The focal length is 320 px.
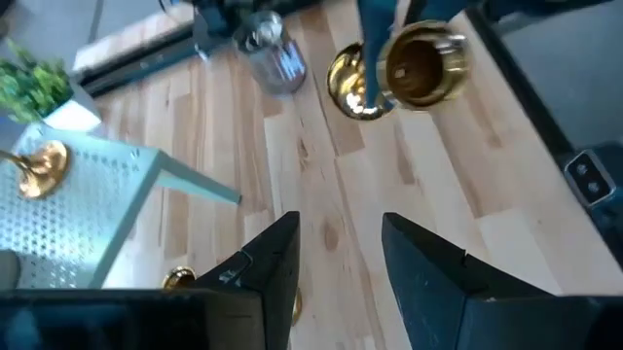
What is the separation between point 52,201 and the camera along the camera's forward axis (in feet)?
1.05

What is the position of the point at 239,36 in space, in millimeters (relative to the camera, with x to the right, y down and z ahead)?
(-101, -194, 430)

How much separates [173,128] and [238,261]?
0.52 metres

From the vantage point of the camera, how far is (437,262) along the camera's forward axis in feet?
0.23

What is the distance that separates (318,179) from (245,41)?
0.21m

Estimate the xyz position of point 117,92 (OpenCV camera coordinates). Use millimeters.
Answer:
(-392, -170, 624)

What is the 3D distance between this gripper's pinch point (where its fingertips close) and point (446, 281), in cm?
4.8

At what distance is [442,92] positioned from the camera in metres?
0.15

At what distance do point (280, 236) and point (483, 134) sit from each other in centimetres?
34.9

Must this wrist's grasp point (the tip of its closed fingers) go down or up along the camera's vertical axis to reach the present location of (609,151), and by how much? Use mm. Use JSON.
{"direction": "up", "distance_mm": 42}

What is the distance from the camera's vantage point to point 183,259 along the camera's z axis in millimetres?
422

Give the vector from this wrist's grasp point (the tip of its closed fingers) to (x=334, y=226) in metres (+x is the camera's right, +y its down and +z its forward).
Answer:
(0.015, 0.038, 0.265)

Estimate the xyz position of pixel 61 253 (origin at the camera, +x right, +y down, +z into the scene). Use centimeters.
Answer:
(-23.0, 6.9, 28.5)

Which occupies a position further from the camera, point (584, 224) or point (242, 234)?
point (242, 234)

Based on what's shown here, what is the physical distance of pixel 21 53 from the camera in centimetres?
49.1

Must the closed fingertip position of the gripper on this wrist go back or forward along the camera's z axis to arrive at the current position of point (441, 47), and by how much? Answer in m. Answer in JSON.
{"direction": "forward", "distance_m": 0.037}

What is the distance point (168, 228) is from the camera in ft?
1.48

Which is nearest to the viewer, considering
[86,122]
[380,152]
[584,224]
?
[584,224]

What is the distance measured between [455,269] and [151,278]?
0.45 metres

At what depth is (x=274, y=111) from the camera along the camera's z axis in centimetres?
47.5

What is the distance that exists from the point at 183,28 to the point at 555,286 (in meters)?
0.70

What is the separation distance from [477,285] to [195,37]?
0.64 m

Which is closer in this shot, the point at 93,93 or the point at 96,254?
the point at 96,254

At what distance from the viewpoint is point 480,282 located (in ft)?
0.20

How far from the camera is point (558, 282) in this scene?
0.28 metres

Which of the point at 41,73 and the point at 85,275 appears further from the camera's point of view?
the point at 41,73

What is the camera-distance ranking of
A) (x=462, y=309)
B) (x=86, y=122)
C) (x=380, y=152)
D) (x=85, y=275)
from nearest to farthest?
(x=462, y=309), (x=85, y=275), (x=380, y=152), (x=86, y=122)
